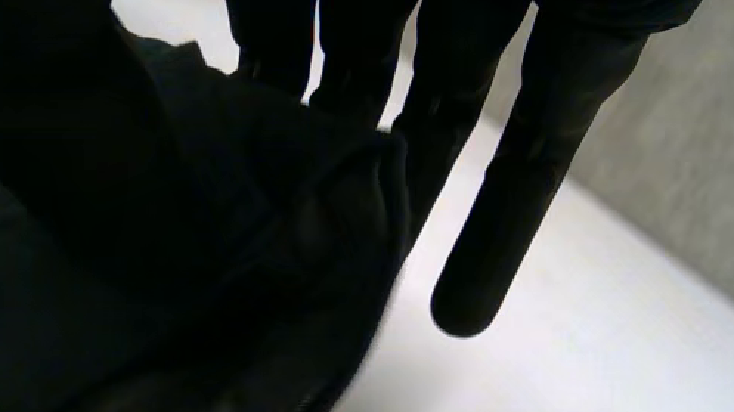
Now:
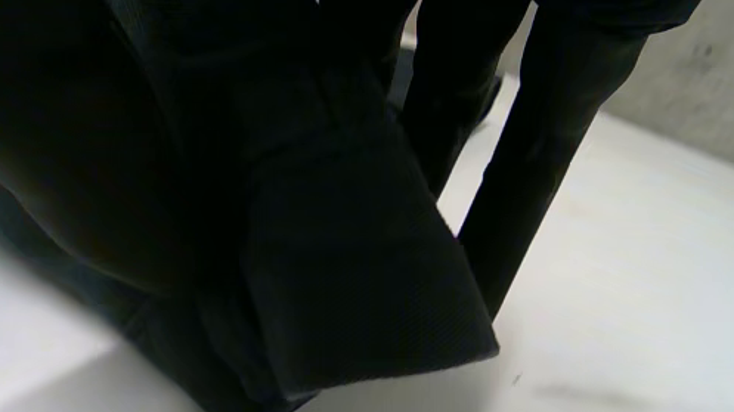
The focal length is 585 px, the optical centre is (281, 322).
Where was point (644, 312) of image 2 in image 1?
out of view
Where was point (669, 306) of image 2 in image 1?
out of view
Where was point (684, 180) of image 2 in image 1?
out of view
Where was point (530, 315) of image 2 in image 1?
out of view
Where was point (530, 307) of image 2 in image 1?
out of view
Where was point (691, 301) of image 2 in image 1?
out of view
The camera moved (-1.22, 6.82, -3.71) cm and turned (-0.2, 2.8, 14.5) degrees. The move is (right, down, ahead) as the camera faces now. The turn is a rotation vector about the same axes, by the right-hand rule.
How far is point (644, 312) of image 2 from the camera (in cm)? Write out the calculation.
Match in image 1: out of view, so can't triangulate
Estimated depth: about 22.9 cm
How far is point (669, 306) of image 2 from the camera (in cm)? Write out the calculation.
Match in image 1: out of view, so can't triangulate
Estimated depth: about 23.9 cm
